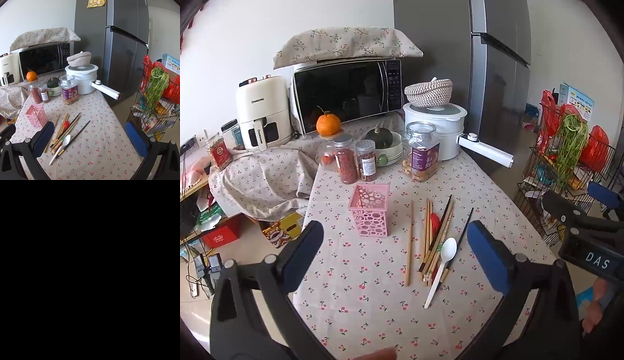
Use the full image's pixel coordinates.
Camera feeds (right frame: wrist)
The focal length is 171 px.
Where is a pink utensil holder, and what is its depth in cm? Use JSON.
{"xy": [369, 209], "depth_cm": 31.2}
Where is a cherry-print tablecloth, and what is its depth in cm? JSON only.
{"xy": [374, 305], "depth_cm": 23.8}
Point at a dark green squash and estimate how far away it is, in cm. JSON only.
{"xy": [380, 137], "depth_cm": 56.8}
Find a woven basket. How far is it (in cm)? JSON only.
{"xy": [428, 93], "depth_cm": 51.0}
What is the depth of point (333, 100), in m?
0.575
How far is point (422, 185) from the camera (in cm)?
51.2
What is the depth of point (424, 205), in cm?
44.7
